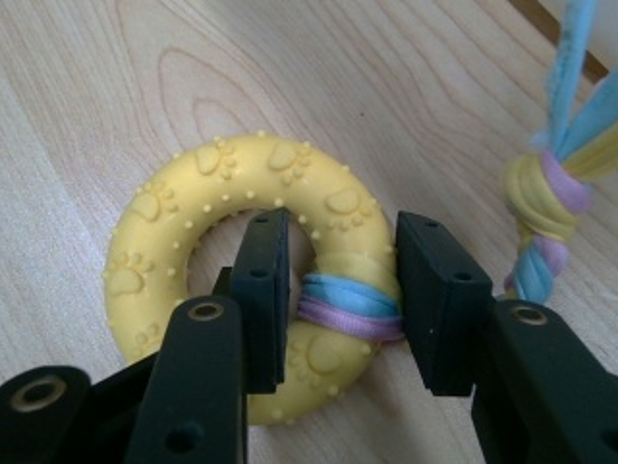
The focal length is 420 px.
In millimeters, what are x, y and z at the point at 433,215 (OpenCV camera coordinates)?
(35, -5, 117)

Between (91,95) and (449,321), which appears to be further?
(91,95)

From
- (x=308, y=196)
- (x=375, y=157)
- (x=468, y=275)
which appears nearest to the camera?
(x=468, y=275)

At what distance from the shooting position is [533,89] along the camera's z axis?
0.126 meters

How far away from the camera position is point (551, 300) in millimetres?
110

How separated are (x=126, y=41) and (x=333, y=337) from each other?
11.4 cm

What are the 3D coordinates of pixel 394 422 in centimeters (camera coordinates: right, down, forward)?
(2.1, 4.7, 10.3)

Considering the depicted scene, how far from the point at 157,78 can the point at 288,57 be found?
0.136 ft

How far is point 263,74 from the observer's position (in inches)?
5.08

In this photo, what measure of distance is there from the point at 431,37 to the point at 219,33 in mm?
67

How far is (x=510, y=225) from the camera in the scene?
116 millimetres

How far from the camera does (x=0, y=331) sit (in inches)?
4.35

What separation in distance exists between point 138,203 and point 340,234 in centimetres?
4.6

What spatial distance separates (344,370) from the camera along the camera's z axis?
0.086 metres

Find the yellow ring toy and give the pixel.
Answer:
[219,254]

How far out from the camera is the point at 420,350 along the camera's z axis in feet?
0.274

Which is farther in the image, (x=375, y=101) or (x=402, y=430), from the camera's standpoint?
(x=375, y=101)

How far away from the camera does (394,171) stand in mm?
120
